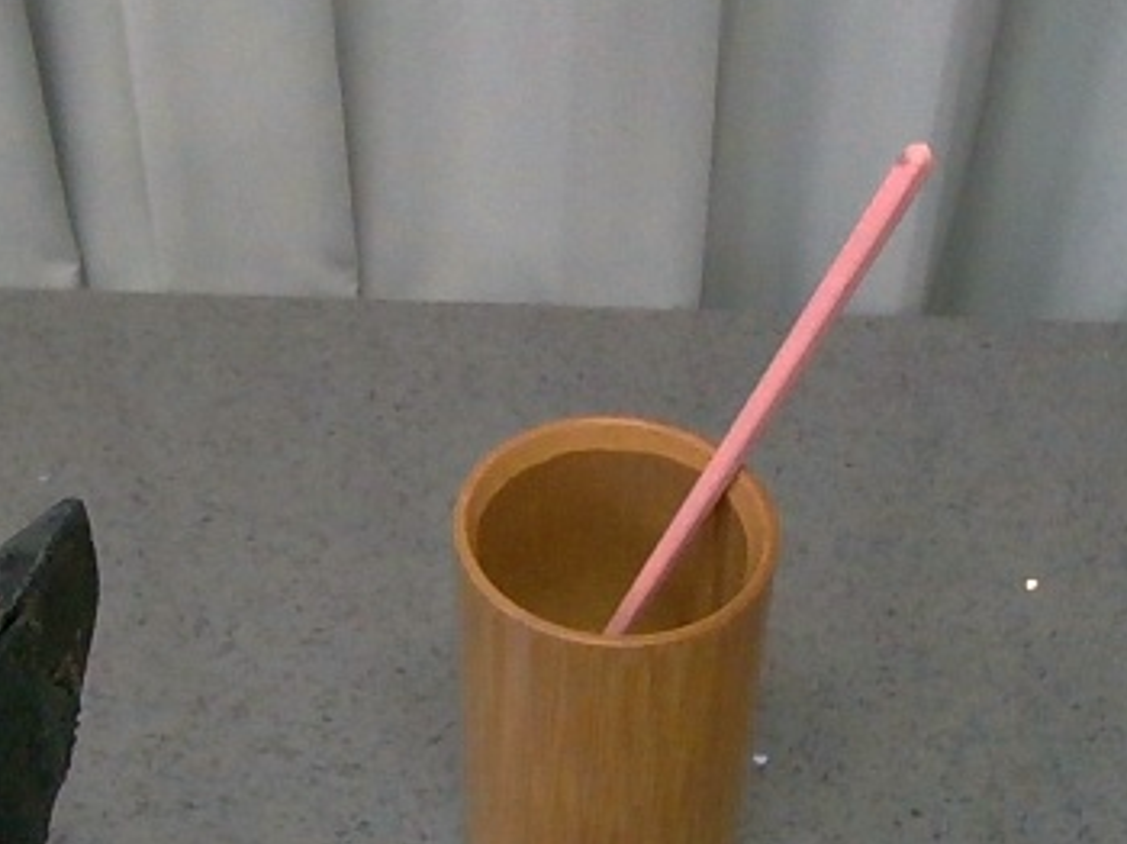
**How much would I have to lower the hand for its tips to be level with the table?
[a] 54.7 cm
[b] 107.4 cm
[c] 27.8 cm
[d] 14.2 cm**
[c] 27.8 cm

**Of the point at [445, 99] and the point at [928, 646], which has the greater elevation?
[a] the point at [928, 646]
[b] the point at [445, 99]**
[b] the point at [445, 99]

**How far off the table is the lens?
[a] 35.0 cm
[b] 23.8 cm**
[a] 35.0 cm

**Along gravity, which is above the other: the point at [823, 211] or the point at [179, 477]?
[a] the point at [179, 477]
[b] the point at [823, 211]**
[b] the point at [823, 211]

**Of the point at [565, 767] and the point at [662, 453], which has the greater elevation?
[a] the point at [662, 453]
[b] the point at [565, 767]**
[a] the point at [662, 453]

